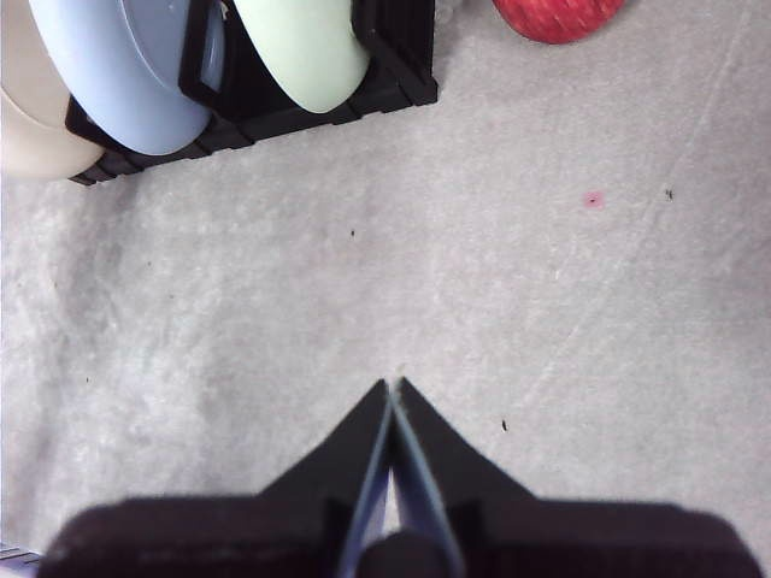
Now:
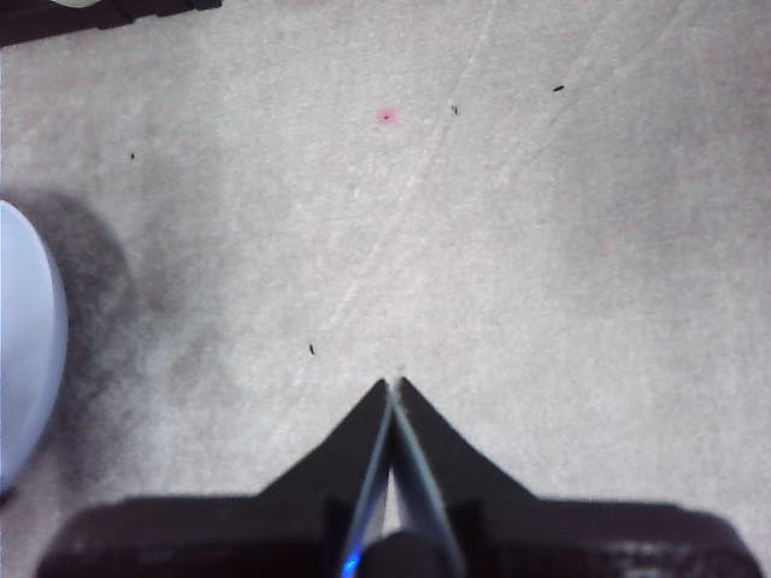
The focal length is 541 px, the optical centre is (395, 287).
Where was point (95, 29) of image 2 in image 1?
[330, 125]
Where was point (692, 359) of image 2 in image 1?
out of view
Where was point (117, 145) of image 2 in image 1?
[341, 223]
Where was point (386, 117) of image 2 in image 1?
[592, 200]
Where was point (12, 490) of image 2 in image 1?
hidden
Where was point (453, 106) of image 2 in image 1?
[667, 190]
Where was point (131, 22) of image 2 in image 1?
[359, 118]
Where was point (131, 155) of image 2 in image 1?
[352, 232]
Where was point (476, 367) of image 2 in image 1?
[688, 469]
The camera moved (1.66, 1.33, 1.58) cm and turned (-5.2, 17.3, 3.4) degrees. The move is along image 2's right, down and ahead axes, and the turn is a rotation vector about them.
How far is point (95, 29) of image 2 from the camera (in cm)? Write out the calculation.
Same point in image 1: (330, 125)
Lens distortion: small
Corrected for the turn = (330, 125) rotated by (5.2, -17.3, -3.4) degrees = (134, 61)
Parallax in x = 134 - 95 = 39 px
Pixels from centre = 134 - 395 = -261 px
Depth = (focal length · move right - pixels from centre · move ahead) / parallax = (541 · 1.66 - (-261) · 1.58) / 39 = (898.06 - (-412.38)) / 39 = 1310.44 / 39 = 33.6 cm
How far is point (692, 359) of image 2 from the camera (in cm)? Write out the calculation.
Same point in image 1: out of view, so can't triangulate
Estimated depth ≈ 25.1 cm
